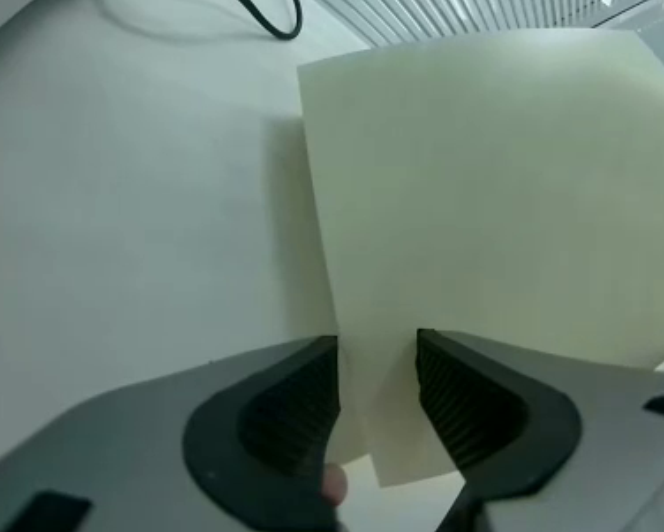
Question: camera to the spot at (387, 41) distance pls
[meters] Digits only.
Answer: 0.364

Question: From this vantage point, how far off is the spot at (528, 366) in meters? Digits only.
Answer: 0.064

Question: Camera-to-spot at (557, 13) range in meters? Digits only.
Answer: 0.274

